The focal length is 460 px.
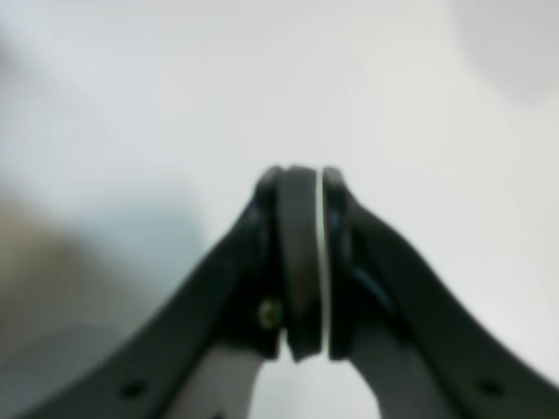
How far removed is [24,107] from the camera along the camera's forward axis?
186 mm

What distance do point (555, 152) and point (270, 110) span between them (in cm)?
12.7

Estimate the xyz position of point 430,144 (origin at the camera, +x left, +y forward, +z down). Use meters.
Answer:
(-0.065, 0.192, -0.028)

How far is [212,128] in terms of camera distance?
0.620 ft

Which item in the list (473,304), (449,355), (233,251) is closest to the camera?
(449,355)

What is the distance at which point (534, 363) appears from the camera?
169mm

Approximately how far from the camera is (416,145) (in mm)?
192

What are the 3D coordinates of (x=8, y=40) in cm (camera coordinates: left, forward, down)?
(10.6, 19.3, -6.7)

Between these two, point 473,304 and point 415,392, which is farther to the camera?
point 473,304

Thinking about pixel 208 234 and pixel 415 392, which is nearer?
pixel 415 392

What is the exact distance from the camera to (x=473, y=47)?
0.680 feet

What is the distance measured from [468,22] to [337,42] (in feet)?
0.212

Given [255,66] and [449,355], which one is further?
[255,66]

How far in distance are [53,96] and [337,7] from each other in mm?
125

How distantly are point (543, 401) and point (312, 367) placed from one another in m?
0.120

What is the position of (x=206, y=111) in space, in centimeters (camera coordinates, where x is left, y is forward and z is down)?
(2.9, 19.1, -3.9)

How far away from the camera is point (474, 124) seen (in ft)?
0.644

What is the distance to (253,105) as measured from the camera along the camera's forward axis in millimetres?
193

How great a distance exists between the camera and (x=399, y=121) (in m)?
0.195

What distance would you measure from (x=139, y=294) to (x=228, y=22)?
0.392 ft

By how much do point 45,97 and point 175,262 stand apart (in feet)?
0.274

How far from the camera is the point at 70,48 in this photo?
194 mm

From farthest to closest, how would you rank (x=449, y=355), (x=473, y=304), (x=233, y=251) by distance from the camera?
(x=473, y=304) → (x=233, y=251) → (x=449, y=355)
